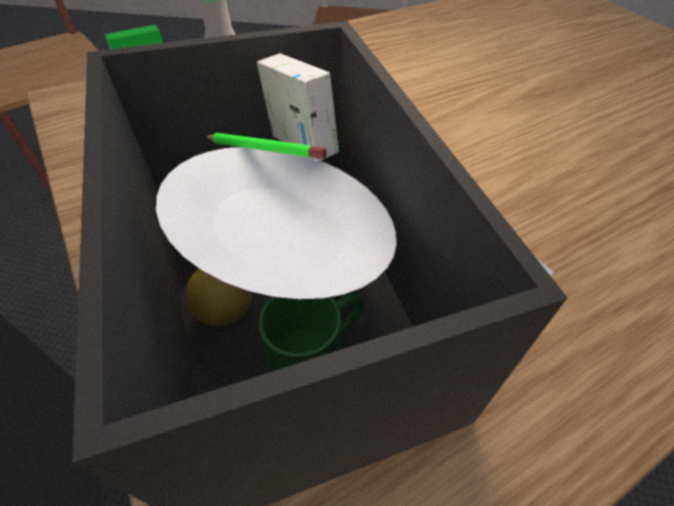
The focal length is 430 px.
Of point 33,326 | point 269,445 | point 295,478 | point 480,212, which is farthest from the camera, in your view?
point 33,326

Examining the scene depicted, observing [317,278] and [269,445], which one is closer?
[269,445]

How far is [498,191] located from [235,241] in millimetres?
421

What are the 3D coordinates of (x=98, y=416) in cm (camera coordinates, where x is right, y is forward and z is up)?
(-10.8, 20.3, -7.5)

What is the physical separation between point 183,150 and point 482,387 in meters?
0.41

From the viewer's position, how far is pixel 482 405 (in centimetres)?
37.0

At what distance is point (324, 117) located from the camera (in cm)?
43.1

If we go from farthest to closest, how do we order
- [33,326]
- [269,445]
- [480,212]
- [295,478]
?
[33,326]
[295,478]
[480,212]
[269,445]

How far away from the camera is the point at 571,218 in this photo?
1.936 feet

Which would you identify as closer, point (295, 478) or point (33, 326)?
point (295, 478)

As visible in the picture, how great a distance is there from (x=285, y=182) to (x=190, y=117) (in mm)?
141

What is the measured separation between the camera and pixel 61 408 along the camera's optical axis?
117.4 centimetres

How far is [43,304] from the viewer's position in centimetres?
155.8

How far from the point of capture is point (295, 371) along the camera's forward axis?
216 millimetres

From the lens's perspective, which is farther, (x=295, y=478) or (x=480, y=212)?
(x=295, y=478)

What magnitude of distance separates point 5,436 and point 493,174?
1.01m

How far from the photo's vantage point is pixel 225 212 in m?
0.39

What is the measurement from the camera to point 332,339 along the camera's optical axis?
1.241 feet

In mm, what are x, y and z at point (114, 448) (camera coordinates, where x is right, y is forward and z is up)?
(-97, 194, -85)

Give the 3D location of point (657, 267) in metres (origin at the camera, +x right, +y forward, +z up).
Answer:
(0.411, 0.536, -0.018)

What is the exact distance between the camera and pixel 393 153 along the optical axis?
1.343 feet

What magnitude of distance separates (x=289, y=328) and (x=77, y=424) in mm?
270

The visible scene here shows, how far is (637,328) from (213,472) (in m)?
0.47
